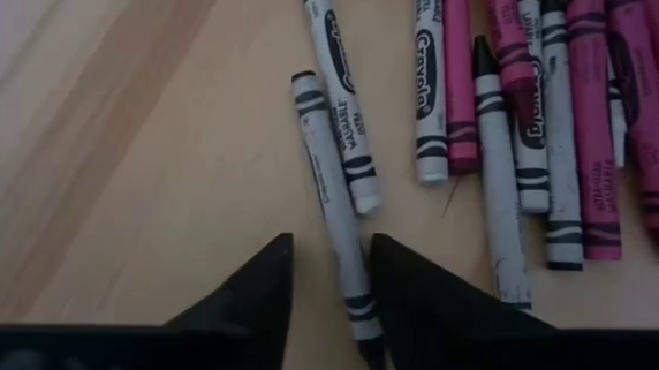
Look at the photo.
Which direction word would guide someone correctly about where the grey crayon seen at (x=499, y=170) is relative to the pinkish-red crayon seen at (x=635, y=65), right or left?
left
Would a robot that believes the pinkish-red crayon seen at (x=635, y=65) is further left than the grey crayon seen at (x=499, y=170) in this view be mistaken?
yes
Starting a slow upward pan at the bottom of the picture, which would a viewer see before the other: the pinkish-red crayon seen at (x=635, y=65) or the grey crayon seen at (x=499, y=170)?
the grey crayon
